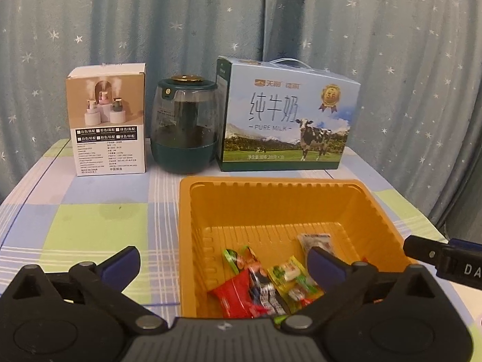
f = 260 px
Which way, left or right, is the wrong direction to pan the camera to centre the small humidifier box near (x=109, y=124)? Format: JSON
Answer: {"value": "right"}
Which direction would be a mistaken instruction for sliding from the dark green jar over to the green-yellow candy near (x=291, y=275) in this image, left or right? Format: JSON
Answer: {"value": "left"}
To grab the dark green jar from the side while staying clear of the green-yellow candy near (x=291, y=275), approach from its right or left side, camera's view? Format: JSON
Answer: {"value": "left"}
